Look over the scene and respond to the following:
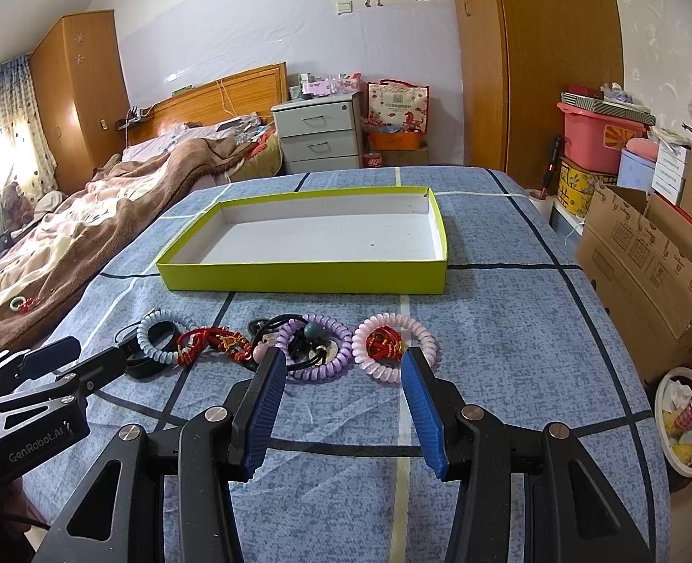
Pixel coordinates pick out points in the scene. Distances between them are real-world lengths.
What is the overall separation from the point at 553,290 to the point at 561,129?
1003 millimetres

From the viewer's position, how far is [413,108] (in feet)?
4.700

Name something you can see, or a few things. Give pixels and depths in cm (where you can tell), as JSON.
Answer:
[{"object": "empty green tray", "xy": [304, 279], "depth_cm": 24.2}, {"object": "purple coil tie", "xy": [314, 348]}, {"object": "pink coil tie", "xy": [395, 343]}]

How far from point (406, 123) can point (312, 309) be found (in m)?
1.585

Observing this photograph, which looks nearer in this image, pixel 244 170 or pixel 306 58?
pixel 244 170

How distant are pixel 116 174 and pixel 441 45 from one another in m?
2.067

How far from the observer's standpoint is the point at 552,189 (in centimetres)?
92.4

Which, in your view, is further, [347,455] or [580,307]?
[580,307]

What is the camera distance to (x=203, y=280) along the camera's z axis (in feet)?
0.860

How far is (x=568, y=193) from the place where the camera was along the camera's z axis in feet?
2.685

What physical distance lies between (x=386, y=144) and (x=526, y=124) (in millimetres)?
842

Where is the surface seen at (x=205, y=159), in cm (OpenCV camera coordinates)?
(-50.3, -44.0, 94.3)

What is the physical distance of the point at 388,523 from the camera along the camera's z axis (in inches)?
4.31

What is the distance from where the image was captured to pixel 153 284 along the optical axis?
0.291 m

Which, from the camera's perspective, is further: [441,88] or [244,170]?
[441,88]

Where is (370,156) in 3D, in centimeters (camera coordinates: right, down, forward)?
(13.3, -66.5, 151.9)

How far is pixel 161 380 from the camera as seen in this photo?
0.614ft

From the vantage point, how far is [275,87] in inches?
59.13
